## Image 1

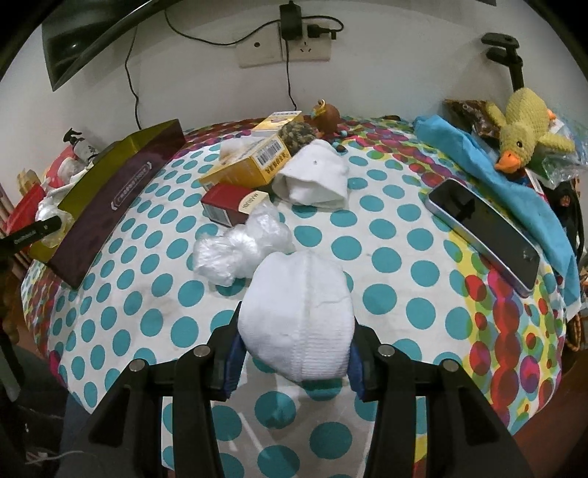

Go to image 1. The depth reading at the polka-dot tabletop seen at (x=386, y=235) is 182 mm.
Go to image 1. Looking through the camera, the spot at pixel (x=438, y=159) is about 260 mm away.
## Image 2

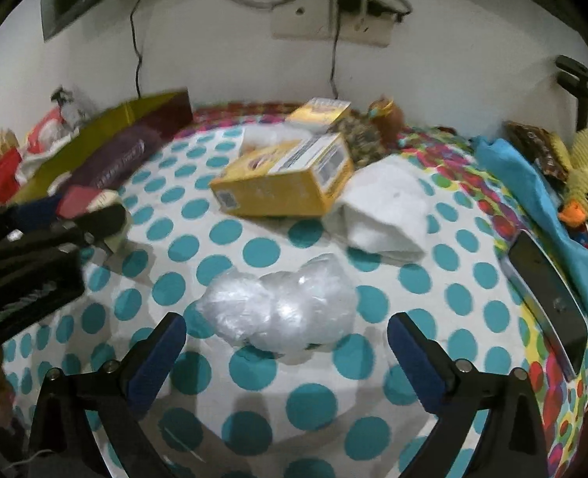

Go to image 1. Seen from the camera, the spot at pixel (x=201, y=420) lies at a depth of 43 mm.
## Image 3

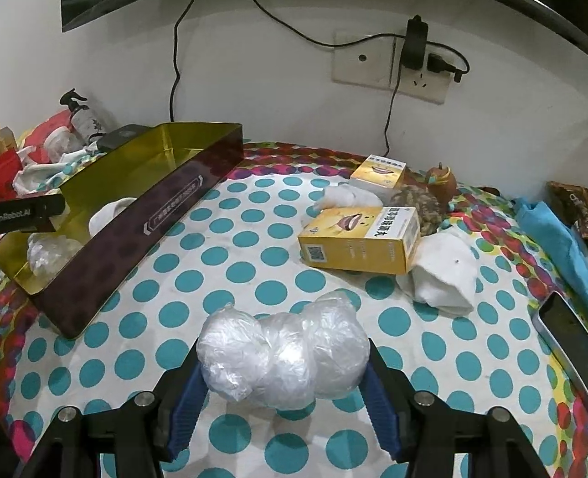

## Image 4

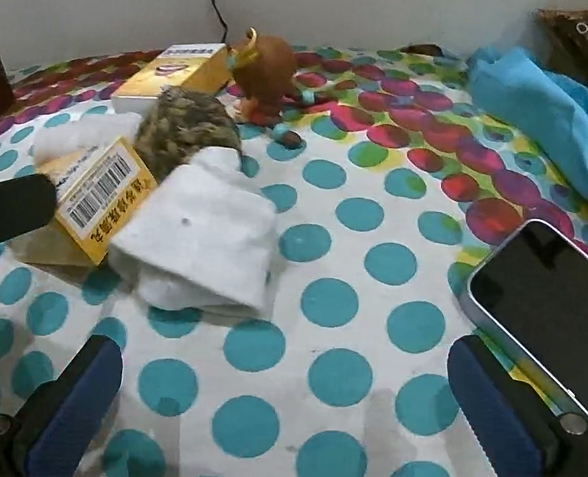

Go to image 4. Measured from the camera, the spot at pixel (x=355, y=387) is 144 mm away.
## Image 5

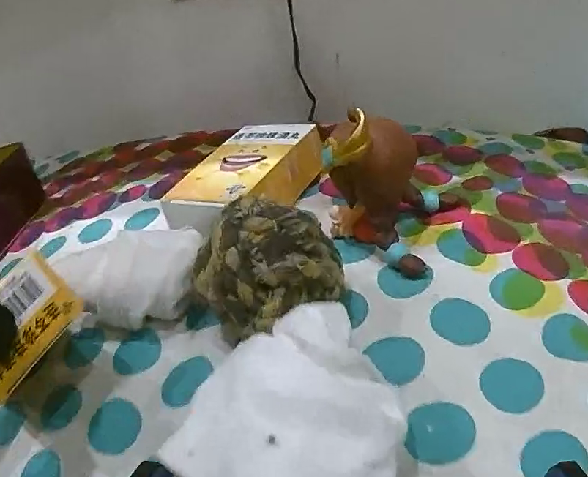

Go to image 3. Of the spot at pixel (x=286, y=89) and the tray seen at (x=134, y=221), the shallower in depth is the tray seen at (x=134, y=221).
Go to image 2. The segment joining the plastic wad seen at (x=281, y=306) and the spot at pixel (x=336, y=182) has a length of 78 mm.
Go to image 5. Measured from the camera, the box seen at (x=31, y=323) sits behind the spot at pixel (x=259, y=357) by 36 mm.
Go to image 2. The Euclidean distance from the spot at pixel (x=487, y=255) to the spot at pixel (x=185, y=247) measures 236 mm.
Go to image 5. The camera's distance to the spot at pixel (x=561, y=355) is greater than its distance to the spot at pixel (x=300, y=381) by 40 mm.
